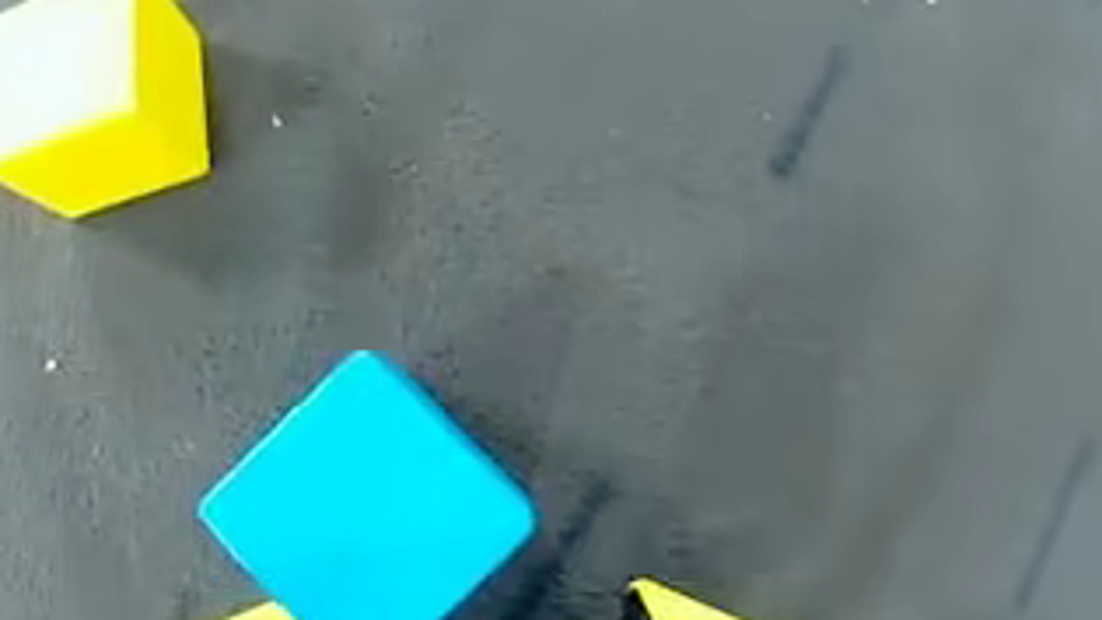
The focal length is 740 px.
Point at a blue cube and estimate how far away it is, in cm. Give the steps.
Position in the image: (365, 509)
Opposite edges: (281, 425), (454, 603)
Size in pixels = √((454 - 281)² + (603 - 425)²) = 248 px
True size ≈ 2.9 cm
Depth = focal length × true size / size in pixels = 740 × 2.9 / 248 = 8.7 cm
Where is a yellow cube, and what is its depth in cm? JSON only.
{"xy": [92, 68], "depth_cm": 9.2}
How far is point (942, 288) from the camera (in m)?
0.116
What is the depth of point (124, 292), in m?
0.118
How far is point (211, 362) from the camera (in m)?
0.116
